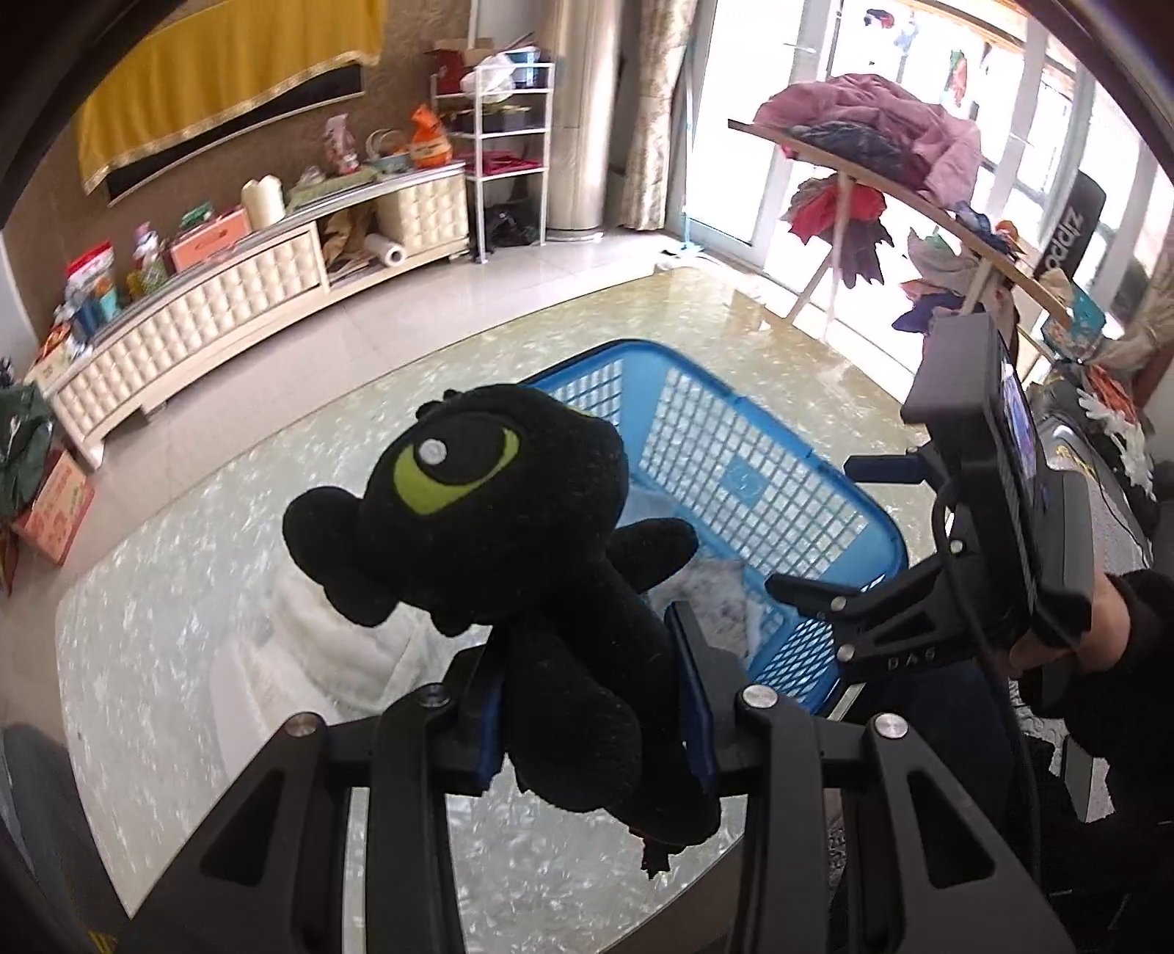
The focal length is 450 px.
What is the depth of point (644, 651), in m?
0.095
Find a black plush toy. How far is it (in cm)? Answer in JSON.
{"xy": [486, 514], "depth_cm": 7.5}
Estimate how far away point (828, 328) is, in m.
1.004
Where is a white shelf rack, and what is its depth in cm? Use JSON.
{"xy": [475, 177], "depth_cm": 128.6}
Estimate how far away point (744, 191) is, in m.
1.567
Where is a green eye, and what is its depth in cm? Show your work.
Location: (458, 455)
Edge pixels: (398, 495), (501, 425)
Size in pixels = √((501 − 398)² + (495 − 425)²) = 125 px
Actual size ≈ 2.3 cm
Depth = focal length × actual size ÷ size in pixels = 450 × 2.3 ÷ 125 = 8.3 cm
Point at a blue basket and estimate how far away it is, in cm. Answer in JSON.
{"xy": [756, 492], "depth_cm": 32.2}
